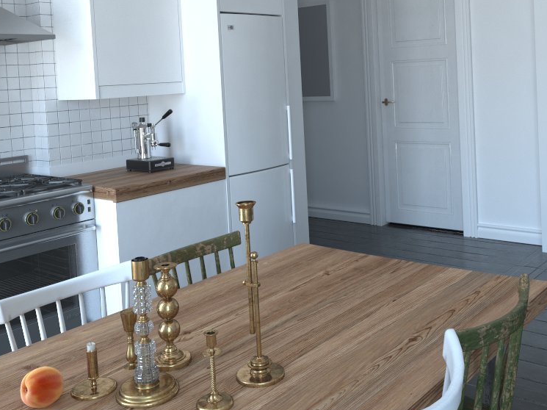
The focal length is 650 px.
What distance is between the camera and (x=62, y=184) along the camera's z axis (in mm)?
3408

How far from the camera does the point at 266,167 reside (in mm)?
4169

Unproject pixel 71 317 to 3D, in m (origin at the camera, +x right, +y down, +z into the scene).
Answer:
(-1.02, 0.56, 3.47)

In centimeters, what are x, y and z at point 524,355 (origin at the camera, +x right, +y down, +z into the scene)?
(122, 72, 322)

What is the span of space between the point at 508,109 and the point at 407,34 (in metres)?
1.12

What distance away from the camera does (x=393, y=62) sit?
5618 mm

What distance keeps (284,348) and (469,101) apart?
3926 mm

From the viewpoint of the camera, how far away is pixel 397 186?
584 cm

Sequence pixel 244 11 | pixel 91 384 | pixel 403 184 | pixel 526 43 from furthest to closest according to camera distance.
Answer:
1. pixel 403 184
2. pixel 526 43
3. pixel 244 11
4. pixel 91 384

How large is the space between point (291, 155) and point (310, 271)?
2.04 metres

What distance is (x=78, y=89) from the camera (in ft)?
12.1

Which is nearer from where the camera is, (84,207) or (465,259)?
(84,207)

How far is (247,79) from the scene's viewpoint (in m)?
3.96

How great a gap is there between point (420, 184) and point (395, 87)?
887 mm

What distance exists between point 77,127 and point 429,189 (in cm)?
307

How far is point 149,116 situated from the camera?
14.2ft

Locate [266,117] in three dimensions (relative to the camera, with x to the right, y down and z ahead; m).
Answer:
(-0.05, -0.56, 4.13)

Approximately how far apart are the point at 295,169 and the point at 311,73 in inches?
75.0

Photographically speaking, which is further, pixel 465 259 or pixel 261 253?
pixel 465 259

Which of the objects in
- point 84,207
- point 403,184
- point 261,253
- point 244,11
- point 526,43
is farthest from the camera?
point 403,184

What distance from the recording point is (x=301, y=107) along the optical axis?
4534 millimetres

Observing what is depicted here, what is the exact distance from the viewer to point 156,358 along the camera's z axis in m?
1.69

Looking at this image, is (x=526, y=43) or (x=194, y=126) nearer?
(x=194, y=126)
